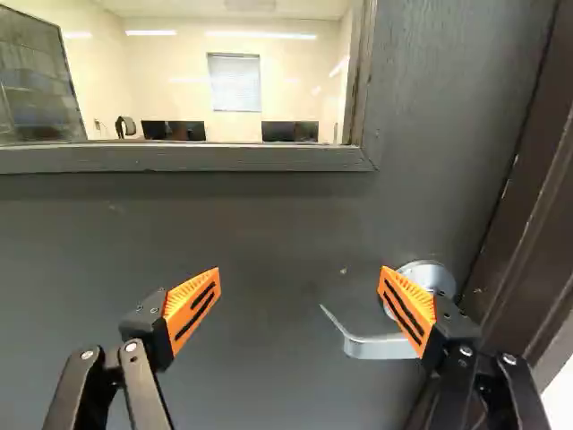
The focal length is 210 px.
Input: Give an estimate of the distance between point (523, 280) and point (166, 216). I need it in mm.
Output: 353 mm.
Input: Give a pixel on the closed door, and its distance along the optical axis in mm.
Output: (260, 224), 216 mm
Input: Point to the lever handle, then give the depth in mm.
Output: (377, 347), 195 mm
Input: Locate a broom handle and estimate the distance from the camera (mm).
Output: Not in frame.
